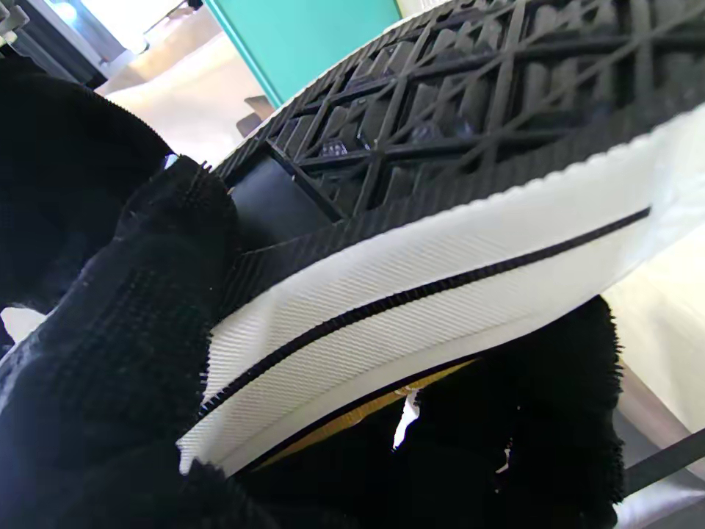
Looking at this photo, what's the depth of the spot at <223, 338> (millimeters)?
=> That's 78 millimeters.
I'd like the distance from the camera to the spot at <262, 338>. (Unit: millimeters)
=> 78 millimeters.
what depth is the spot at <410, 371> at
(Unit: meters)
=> It's roughly 0.085 meters from the lens.
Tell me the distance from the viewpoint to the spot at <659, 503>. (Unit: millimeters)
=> The camera is 403 millimeters from the spot at <659, 503>.
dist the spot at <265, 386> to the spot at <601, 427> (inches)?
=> Looks like 3.4 inches.
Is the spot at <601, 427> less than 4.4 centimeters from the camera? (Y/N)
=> N.
